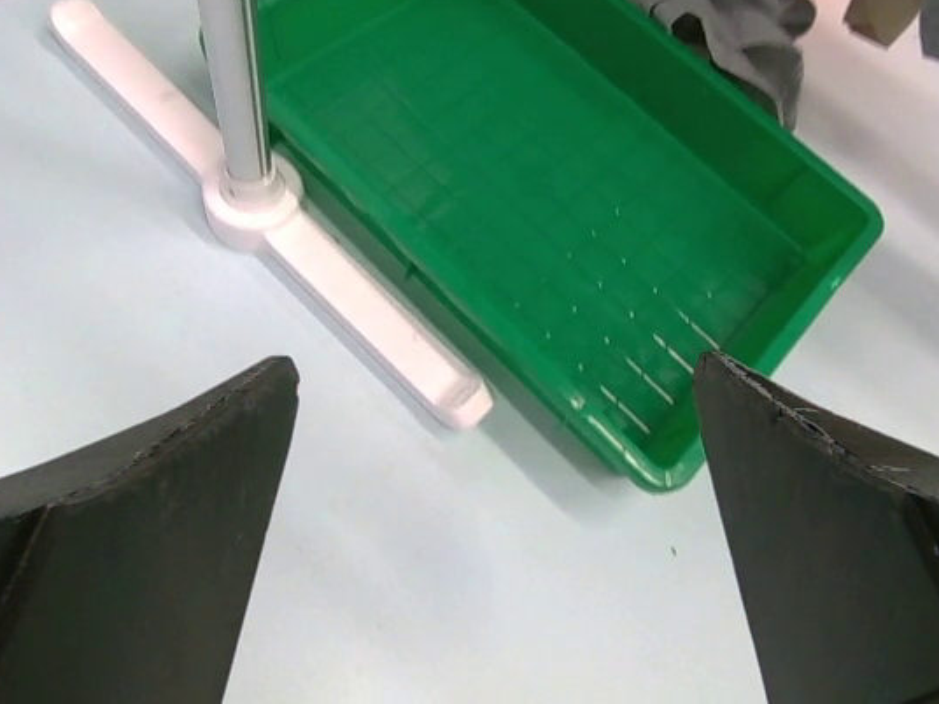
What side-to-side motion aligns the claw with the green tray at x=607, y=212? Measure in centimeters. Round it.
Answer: 7 to the right
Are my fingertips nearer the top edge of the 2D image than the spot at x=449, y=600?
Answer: yes
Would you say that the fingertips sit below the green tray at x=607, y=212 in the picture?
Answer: yes
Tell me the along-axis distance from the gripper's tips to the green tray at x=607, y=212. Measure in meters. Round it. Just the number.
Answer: 0.25
